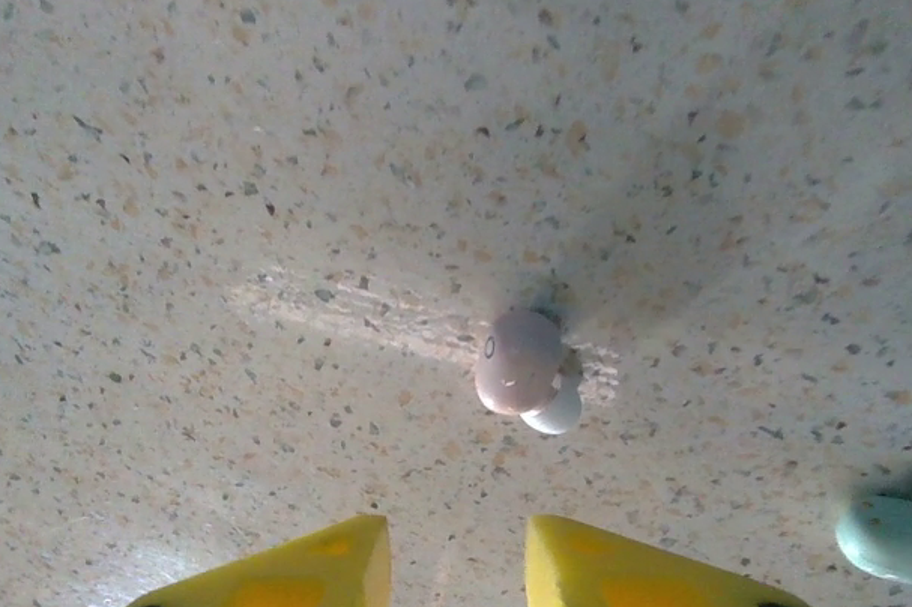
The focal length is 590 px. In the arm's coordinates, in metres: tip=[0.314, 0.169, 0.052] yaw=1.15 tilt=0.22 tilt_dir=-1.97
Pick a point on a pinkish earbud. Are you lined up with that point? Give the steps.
Pinkish earbud: at (519, 359)
Going straight down, the gripper lands at: (497, 398)
Offset right in the image: about 0.006 m
Offset up in the image: about 0.016 m
Image right, in the arm's axes = (cos(yaw), sin(yaw)) = (cos(1.15), sin(1.15)) = (0.408, 0.913)
Image up, in the arm's axes = (-sin(yaw), cos(yaw)) = (-0.913, 0.408)
Move = offset right * image right + offset up * image up = 0.006 * (0.408, 0.913) + 0.016 * (-0.913, 0.408) = (-0.012, 0.012) m
Target = tip + move = (0.314, 0.169) + (-0.012, 0.012) = (0.302, 0.181) m
Length of the move = sqrt((-0.012)^2 + 0.012^2) = 0.017 m
Lined up (within 0.02 m)? 0.017 < 0.02, so yes
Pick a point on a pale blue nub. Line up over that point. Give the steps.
Pale blue nub: at (885, 538)
Going straight down, the gripper lands at: (497, 398)
Offset right in the image: about 0.078 m
Offset up in the image: about -0.015 m
Image right, in the arm's axes = (cos(yaw), sin(yaw)) = (cos(1.15), sin(1.15)) = (0.408, 0.913)
Image up, in the arm's axes = (-sin(yaw), cos(yaw)) = (-0.913, 0.408)
Move = offset right * image right + offset up * image up = 0.078 * (0.408, 0.913) + (-0.015) * (-0.913, 0.408) = (0.046, 0.065) m
Target = tip + move = (0.314, 0.169) + (0.046, 0.065) = (0.360, 0.234) m
Length of the move = sqrt(0.046^2 + 0.065^2) = 0.080 m
Lined up already (within 0.02 m)? 0.080 >= 0.02, so no
